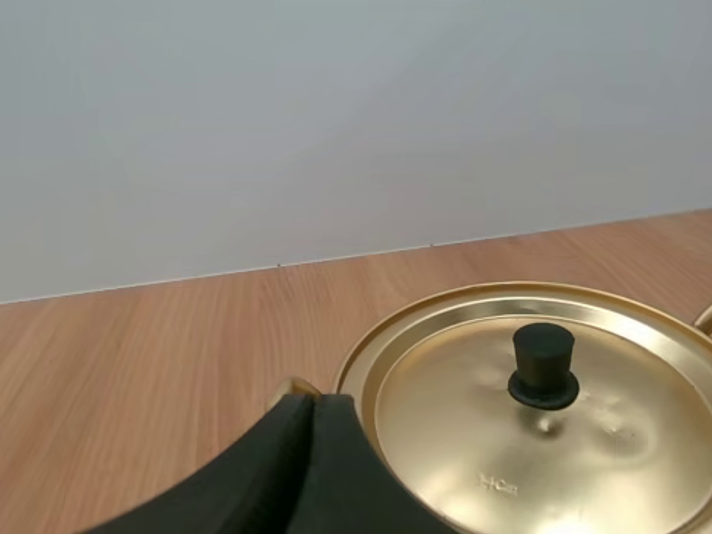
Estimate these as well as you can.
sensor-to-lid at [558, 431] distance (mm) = 201
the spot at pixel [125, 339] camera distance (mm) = 420
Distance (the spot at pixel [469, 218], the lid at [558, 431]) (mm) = 321
